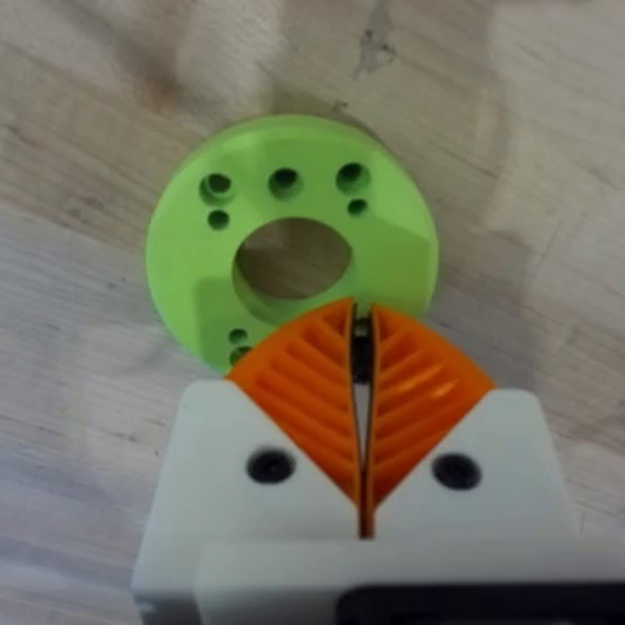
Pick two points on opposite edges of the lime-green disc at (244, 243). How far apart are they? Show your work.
Actual size ≈ 8.3 cm
Edge pixels: (148, 271), (419, 193)
Size in the image = sqrt((419 - 148)^2 + (271 - 193)^2) = 282 px
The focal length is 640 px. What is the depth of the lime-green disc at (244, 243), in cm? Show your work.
Distance = focal length * actual size / size in the image = 640 * 8.3 / 282 = 18.8 cm
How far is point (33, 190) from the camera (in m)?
0.194
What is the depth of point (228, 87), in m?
0.185
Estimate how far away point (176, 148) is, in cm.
19.2
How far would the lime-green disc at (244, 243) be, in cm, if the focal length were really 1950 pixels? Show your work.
Distance = focal length * actual size / size in the image = 1950 * 8.3 / 282 = 57.4 cm
